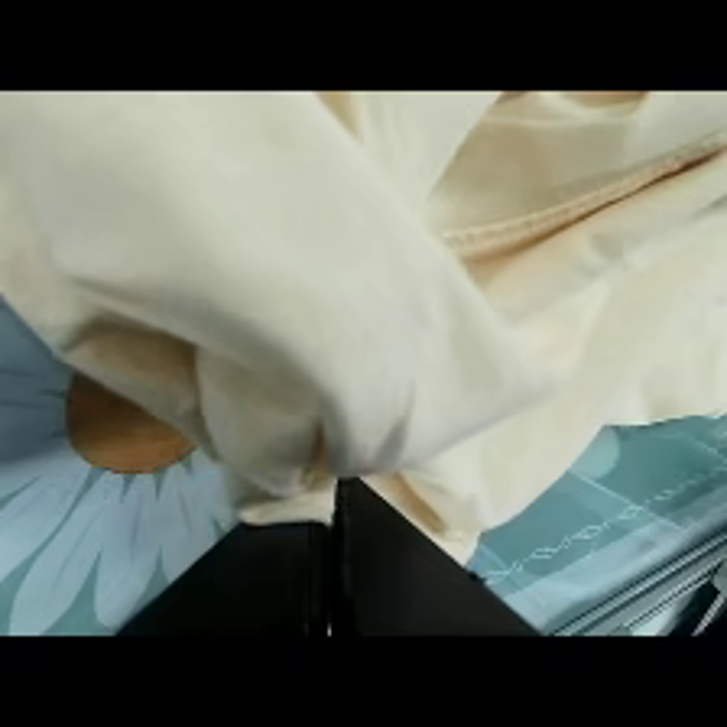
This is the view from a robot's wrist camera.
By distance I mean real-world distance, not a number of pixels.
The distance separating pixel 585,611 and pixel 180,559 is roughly 28.7 centimeters.
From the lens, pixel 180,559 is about 18.5 centimeters away.
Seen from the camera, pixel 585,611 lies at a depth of 40.5 centimeters.
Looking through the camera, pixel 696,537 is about 47.4 centimeters away.
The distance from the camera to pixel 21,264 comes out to 12.3 centimeters.
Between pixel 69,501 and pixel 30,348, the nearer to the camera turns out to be pixel 30,348.
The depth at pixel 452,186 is 17.6 centimeters.
